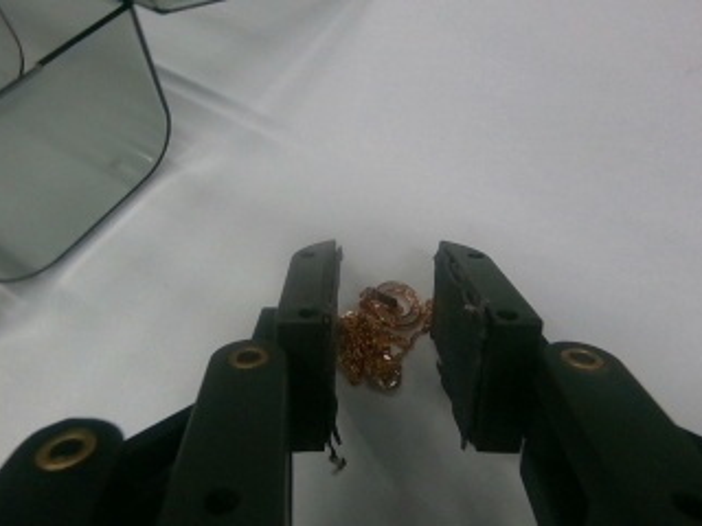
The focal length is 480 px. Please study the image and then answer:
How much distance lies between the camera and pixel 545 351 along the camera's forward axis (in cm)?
6.9

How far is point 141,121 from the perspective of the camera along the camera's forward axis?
11.9 centimetres

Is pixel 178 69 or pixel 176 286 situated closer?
pixel 176 286

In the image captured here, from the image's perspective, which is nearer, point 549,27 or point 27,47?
point 27,47

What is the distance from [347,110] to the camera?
15.0 cm

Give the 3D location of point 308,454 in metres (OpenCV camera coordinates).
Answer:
(-0.009, 0.039, 0.098)

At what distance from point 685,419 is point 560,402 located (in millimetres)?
67

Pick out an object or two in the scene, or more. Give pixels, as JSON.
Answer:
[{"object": "gold chain", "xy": [380, 334]}]

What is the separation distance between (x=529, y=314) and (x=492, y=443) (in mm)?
22

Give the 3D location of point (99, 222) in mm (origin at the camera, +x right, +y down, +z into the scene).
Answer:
(-66, -11, 124)

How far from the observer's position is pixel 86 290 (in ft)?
0.376

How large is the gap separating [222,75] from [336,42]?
1.66 inches

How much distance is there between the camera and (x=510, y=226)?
0.424ft

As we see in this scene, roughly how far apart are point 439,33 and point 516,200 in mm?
77

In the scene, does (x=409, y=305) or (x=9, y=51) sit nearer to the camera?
(x=409, y=305)

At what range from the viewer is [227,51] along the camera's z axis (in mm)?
163

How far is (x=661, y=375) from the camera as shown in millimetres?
110

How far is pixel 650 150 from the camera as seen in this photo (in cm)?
14.6
